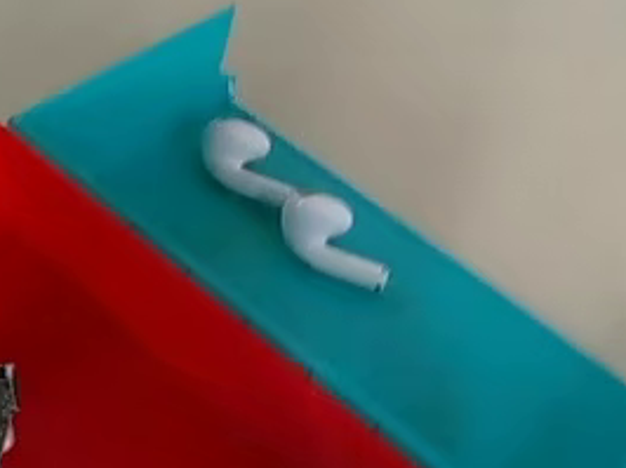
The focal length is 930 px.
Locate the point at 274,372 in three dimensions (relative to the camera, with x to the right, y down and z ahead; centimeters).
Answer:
(-0.8, 2.8, 18.6)

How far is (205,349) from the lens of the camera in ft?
0.648

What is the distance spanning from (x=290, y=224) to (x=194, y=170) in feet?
0.115

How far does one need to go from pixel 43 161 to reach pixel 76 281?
0.031 meters

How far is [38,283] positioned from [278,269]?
0.192 ft

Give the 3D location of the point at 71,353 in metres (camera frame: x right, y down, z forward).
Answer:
(-0.054, 0.027, 0.207)

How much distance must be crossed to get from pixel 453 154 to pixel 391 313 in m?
0.071

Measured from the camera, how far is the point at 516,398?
21.6 centimetres

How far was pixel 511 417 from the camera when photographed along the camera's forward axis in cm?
21.1

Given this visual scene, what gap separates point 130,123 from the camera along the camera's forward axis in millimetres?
242

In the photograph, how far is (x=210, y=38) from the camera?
0.829ft

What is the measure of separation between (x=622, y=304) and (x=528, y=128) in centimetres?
7.1

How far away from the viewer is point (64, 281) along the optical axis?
8.64 inches

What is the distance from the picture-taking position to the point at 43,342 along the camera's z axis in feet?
0.683

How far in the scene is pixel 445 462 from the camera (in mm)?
198

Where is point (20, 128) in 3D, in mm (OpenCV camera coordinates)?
(-67, -24, 213)

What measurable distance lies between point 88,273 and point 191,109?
65 mm

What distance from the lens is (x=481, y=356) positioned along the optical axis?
0.738 ft
